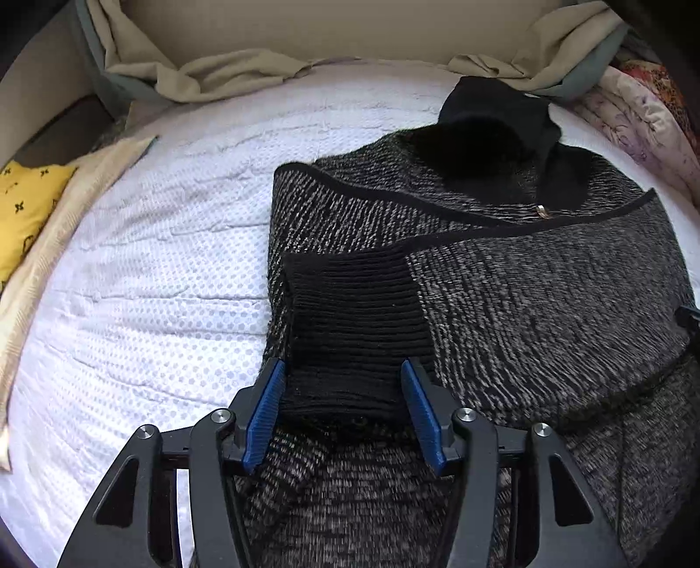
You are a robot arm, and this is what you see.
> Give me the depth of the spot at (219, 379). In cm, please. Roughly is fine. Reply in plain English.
Roughly 13 cm.
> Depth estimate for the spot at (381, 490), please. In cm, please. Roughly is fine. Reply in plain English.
The depth is 9 cm.
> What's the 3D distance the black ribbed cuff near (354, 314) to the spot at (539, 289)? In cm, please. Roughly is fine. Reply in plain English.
Close to 12 cm.
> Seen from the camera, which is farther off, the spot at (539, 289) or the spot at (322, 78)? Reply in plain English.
It would be the spot at (322, 78).
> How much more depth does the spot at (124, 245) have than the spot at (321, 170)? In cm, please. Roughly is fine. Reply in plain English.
3 cm more distance.
